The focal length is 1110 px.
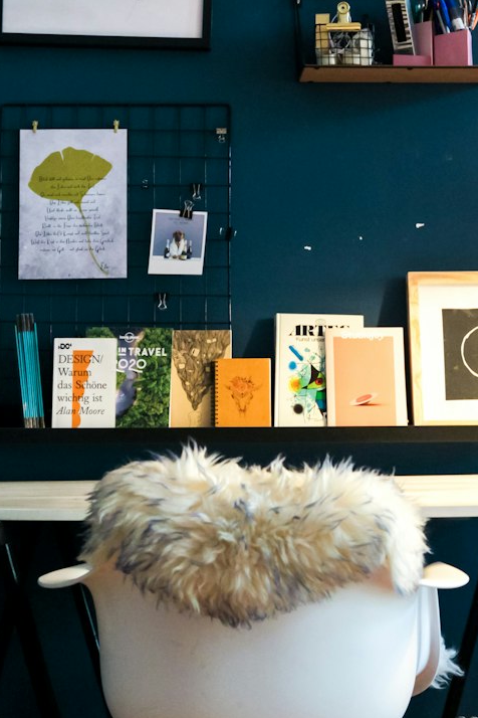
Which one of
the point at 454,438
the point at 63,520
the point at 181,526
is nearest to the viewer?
the point at 181,526

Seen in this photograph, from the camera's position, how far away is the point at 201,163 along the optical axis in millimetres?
2296

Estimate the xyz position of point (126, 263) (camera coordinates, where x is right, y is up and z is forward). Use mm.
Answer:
(-230, 193, 2275)

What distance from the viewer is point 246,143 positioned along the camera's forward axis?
2304 mm

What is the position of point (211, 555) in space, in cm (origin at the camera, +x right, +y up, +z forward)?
(-3, -24, 139)

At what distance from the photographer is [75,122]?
2307mm

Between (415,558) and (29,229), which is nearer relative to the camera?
(415,558)

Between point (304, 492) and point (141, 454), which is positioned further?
point (141, 454)

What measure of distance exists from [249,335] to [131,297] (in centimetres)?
26

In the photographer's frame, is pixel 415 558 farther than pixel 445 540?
No

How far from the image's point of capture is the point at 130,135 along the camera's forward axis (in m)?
2.30

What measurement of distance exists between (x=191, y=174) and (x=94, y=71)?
0.96 feet

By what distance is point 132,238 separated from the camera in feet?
7.52

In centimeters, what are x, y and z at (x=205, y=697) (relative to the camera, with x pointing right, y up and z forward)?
(-4, -45, 148)

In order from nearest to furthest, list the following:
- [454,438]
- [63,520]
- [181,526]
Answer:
1. [181,526]
2. [63,520]
3. [454,438]

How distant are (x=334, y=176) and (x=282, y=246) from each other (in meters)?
0.18

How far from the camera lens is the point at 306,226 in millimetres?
2292

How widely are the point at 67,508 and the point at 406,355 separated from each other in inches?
32.4

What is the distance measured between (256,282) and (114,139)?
1.35 ft

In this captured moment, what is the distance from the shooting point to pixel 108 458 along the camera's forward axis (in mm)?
2289

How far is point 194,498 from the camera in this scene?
1422 millimetres

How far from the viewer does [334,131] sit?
2.31 meters

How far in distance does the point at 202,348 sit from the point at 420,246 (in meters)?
0.50
